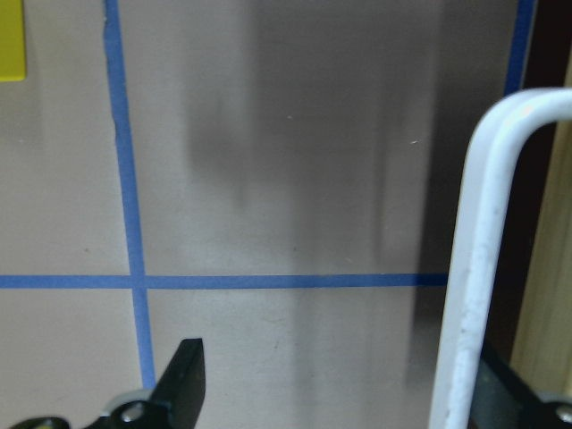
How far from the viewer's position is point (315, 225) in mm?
287

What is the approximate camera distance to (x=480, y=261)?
135mm

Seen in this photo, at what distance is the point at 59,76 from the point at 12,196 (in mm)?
83

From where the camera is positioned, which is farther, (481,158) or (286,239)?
(286,239)

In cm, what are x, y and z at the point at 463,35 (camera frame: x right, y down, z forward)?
(10.3, -10.8, 25.2)

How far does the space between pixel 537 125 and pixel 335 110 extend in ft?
0.45

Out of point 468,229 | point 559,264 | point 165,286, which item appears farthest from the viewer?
point 165,286

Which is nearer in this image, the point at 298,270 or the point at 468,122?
the point at 468,122

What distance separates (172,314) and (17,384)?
13.3 centimetres

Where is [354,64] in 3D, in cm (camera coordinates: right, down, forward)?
(3.7, -9.0, 25.4)

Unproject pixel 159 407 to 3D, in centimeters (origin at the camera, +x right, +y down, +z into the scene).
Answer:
(-3.2, 4.7, 10.0)

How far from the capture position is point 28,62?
9.43 inches

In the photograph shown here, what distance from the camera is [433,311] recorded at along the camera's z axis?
31.7 cm

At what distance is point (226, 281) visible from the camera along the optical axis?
0.29 meters

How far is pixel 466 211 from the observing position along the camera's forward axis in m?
0.14

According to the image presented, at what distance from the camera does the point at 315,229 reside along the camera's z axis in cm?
28.8

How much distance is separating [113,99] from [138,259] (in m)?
0.11

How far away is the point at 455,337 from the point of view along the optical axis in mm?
134

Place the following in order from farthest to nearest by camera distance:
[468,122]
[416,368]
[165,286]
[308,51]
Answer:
[416,368]
[165,286]
[468,122]
[308,51]

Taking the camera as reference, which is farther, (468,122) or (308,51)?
(468,122)

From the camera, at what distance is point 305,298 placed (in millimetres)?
305

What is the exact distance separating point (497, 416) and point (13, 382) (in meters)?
0.34

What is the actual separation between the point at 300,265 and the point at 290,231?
0.03 meters
